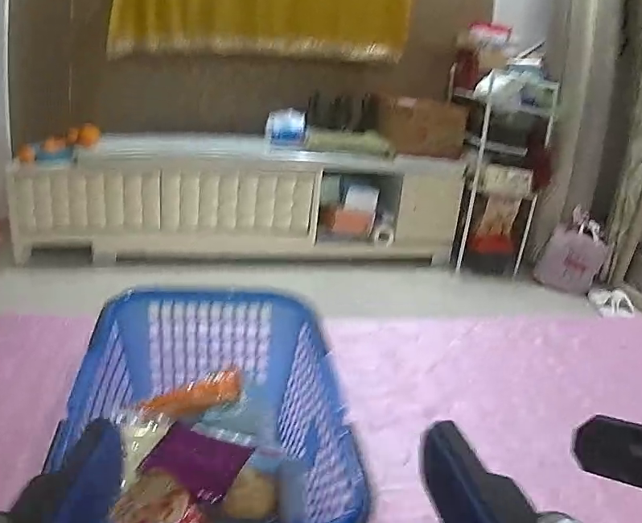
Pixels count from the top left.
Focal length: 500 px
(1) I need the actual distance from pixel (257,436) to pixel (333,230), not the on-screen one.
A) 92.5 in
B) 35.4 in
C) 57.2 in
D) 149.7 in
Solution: C) 57.2 in
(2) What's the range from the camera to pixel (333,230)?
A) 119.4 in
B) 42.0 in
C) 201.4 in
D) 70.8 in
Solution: D) 70.8 in
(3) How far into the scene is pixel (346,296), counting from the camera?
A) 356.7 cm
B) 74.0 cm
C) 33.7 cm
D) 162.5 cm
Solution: D) 162.5 cm
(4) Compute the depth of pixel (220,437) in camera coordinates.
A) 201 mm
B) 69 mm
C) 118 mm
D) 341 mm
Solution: D) 341 mm
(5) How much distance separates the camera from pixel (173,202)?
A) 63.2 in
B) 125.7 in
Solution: A) 63.2 in
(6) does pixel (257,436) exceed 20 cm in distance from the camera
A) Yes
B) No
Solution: A) Yes
